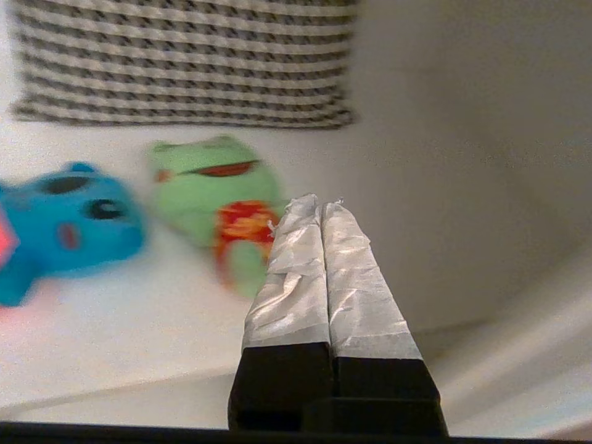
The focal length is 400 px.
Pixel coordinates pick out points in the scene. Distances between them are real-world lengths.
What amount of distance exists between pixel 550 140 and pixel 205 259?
19.26 inches

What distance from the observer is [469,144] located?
27.34 inches

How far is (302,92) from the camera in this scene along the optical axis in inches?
22.75

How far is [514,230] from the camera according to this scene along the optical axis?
56.2cm

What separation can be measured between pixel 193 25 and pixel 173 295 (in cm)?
33.1

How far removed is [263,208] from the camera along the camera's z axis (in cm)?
40.2

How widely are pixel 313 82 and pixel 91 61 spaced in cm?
29.5

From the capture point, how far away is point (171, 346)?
348 mm

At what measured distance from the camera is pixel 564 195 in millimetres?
542

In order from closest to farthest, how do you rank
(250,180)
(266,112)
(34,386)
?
1. (34,386)
2. (250,180)
3. (266,112)

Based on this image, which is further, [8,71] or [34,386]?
[8,71]

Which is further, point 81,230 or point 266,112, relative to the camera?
point 266,112

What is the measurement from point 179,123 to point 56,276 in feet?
0.90

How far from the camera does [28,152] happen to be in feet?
1.52

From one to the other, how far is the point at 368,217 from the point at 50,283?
36.5 cm

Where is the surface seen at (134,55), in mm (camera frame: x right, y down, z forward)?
(-203, -210, 493)

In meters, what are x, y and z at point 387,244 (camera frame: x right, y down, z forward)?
(0.112, 0.028, 0.493)

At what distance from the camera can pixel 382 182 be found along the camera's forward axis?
1.887 ft

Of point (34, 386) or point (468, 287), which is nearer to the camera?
point (34, 386)

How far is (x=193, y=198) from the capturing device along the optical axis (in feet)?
1.30

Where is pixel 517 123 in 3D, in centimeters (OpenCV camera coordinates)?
(33.0, -14.7, 60.5)

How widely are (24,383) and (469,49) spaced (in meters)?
0.77

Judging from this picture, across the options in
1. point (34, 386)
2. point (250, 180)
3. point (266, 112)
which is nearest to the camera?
point (34, 386)
